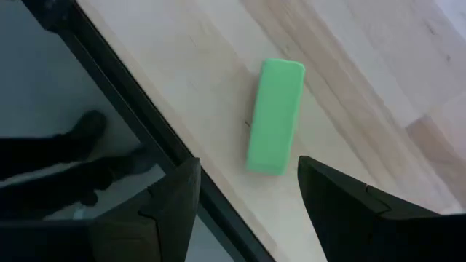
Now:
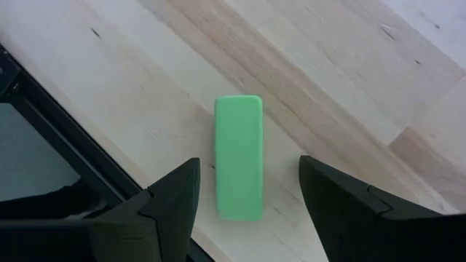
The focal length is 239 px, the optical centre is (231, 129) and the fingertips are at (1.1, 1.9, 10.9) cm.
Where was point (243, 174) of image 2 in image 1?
[276, 133]
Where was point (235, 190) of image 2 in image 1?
[267, 146]
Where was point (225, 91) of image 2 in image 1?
[270, 55]
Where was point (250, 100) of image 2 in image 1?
[295, 67]
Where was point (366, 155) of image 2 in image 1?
[384, 133]
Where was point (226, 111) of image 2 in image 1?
[271, 74]
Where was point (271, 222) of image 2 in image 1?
[290, 179]
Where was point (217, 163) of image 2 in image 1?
[253, 121]
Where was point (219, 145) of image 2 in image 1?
[258, 105]
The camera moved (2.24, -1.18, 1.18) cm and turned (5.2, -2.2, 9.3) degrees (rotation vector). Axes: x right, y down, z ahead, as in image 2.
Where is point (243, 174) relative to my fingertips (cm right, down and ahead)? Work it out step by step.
Match in image 1: (276, 133)
Lens distortion: small
With the camera's turn undone = (276, 133) rotated by (-5.2, 2.2, -9.3) degrees = (288, 147)
Disparity in x = 288 - 243 = 45 px
Pixels from centre = 288 - 231 = 57 px
Depth = (focal length * move right - pixels from centre * move ahead) / disparity = (239 * 2.24 - 57 * 1.18) / 45 = (535.36 - 67.26) / 45 = 468.1 / 45 = 10.4 cm
Right of the camera = (x - centre x) * depth / focal length = (243 - 231) * 10.4 / 239 = 0.5 cm
Down from the camera = (y - centre y) * depth / focal length = (174 - 129) * 10.4 / 239 = 2.0 cm
Offset = (right, down, depth) - fingertips = (0.5, 2.0, 10.4) - (1.1, 1.9, 10.9) = (-0.6, 0.1, -0.5) cm
Between the fingers? yes
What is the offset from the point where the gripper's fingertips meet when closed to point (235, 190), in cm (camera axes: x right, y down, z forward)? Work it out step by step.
Match in image 1: (267, 146)
Lens distortion: small
With the camera's turn undone = (267, 146) rotated by (-5.2, 2.2, -9.3) degrees = (281, 161)
Disparity in x = 281 - 235 = 46 px
Pixels from centre = 281 - 231 = 50 px
Depth = (focal length * move right - pixels from centre * move ahead) / disparity = (239 * 2.24 - 50 * 1.18) / 46 = (535.36 - 59) / 46 = 476.36 / 46 = 10.4 cm
Right of the camera = (x - centre x) * depth / focal length = (235 - 231) * 10.4 / 239 = 0.2 cm
Down from the camera = (y - centre y) * depth / focal length = (190 - 129) * 10.4 / 239 = 2.7 cm
Offset = (right, down, depth) - fingertips = (0.2, 2.7, 10.4) - (1.1, 1.9, 10.9) = (-0.9, 0.8, -0.5) cm
Between the fingers? yes
